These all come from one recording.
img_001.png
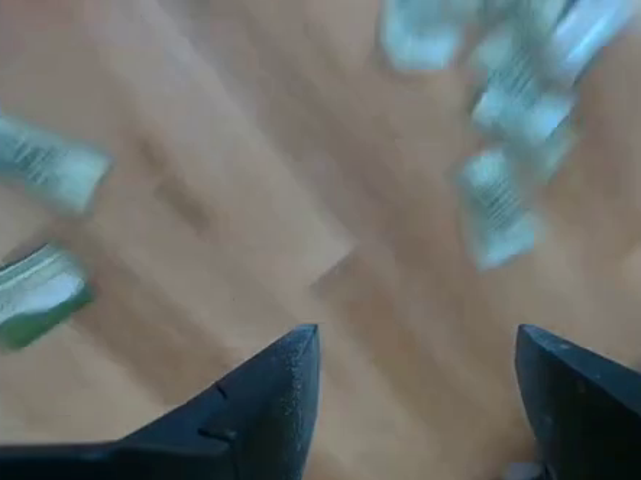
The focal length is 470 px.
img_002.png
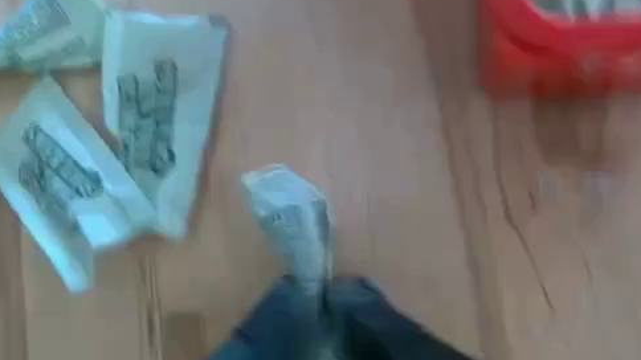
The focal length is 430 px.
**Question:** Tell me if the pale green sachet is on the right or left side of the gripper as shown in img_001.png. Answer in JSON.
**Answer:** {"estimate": "left"}

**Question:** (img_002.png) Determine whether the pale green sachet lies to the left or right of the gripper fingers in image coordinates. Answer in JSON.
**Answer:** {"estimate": "left"}

